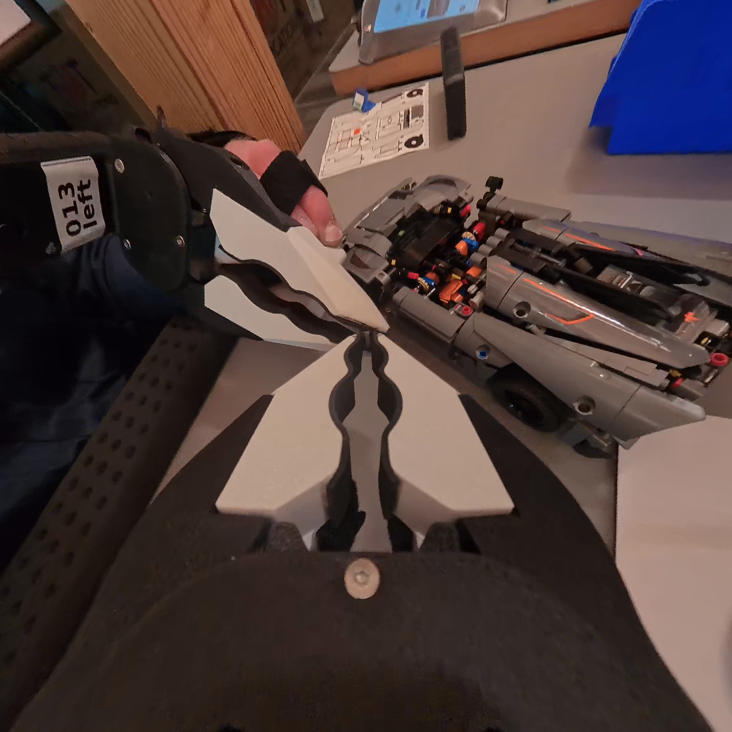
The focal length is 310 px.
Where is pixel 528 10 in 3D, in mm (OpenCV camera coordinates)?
(201, -438, 378)

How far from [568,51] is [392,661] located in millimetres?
584

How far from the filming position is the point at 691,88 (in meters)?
0.219

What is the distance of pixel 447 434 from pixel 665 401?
11.2cm

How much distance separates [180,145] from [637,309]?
8.71 inches

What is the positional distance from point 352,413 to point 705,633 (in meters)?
0.211

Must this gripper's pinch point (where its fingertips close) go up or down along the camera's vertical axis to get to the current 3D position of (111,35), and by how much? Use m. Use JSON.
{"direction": "up", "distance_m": 0.465}

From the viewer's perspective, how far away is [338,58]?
0.505 m

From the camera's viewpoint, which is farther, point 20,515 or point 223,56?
point 223,56

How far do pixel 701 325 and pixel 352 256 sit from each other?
213 millimetres

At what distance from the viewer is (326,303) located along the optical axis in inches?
5.77

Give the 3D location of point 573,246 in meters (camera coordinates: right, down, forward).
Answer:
(0.110, -0.064, 0.163)

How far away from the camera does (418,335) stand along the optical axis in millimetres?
235

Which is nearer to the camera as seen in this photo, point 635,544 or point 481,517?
point 481,517

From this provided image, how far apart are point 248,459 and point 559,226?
0.670 feet

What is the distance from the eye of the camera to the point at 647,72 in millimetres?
221

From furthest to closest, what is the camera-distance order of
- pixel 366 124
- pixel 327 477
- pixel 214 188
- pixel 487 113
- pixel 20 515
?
1. pixel 366 124
2. pixel 487 113
3. pixel 20 515
4. pixel 214 188
5. pixel 327 477

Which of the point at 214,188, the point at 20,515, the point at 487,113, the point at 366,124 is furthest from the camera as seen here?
the point at 366,124

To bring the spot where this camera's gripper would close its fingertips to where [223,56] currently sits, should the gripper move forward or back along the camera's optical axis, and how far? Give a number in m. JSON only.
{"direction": "forward", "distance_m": 0.318}

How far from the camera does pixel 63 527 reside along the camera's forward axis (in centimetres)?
25.6

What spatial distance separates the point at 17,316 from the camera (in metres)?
0.280

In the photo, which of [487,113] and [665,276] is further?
[487,113]

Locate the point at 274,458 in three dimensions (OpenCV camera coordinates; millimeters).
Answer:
(-22, 22, 74)

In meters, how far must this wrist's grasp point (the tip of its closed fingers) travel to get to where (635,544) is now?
0.174

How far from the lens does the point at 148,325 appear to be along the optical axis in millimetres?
378

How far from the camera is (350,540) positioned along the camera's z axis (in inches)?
7.96

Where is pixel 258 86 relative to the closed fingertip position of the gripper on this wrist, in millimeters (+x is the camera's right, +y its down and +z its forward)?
(-187, -468, 379)
